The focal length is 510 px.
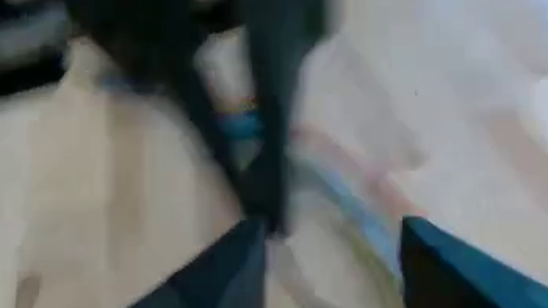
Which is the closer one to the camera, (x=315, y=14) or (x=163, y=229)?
(x=315, y=14)

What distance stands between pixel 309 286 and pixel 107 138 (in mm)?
154

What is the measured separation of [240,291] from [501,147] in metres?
0.27

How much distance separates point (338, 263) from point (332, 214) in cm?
3.0

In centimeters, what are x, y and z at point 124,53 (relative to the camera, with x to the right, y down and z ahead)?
(-4.3, -2.9, 14.8)

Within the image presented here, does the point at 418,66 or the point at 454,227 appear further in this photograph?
the point at 418,66

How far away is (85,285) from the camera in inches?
9.45

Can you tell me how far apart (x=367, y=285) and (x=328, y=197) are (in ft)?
0.18

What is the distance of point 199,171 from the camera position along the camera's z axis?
0.950 ft

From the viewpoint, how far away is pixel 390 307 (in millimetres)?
231

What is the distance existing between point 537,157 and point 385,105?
0.317ft

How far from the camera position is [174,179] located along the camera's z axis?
28.6cm

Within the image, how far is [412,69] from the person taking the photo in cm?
35.9

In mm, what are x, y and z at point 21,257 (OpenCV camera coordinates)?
(-123, 50, 251)

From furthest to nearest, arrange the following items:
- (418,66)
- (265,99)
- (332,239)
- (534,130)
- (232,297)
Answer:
(418,66) > (534,130) > (332,239) > (265,99) > (232,297)

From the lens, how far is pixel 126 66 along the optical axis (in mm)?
149

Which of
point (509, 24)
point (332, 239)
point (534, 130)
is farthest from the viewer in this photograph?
point (509, 24)

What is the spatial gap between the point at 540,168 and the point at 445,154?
5.5 centimetres

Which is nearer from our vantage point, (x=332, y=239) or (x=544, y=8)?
(x=332, y=239)

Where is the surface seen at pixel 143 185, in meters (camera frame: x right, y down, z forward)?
(-0.072, 0.017, 0.283)

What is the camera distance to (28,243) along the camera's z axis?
0.26 meters

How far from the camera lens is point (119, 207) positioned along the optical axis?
27.2 centimetres

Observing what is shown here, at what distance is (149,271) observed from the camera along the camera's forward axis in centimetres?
24.5
